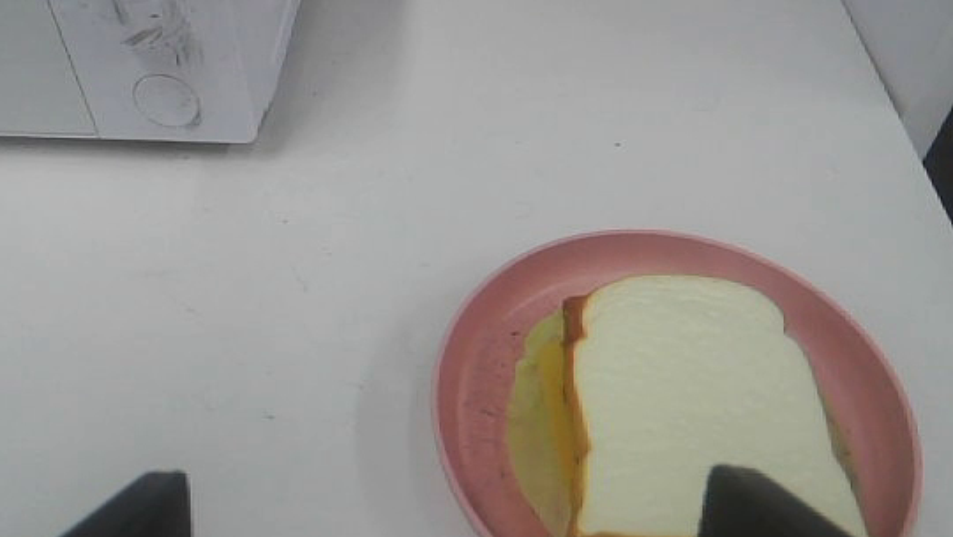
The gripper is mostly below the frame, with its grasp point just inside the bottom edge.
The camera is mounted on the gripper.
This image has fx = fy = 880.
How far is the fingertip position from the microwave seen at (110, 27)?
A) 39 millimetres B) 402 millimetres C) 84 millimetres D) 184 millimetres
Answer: B) 402 millimetres
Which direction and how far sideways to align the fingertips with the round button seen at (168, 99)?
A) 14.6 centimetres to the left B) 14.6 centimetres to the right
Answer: A) 14.6 centimetres to the left
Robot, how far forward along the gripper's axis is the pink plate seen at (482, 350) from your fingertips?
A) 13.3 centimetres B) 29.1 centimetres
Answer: B) 29.1 centimetres
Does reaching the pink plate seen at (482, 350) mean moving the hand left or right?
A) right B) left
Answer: A) right
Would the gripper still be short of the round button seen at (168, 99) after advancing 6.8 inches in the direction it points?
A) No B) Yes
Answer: B) Yes
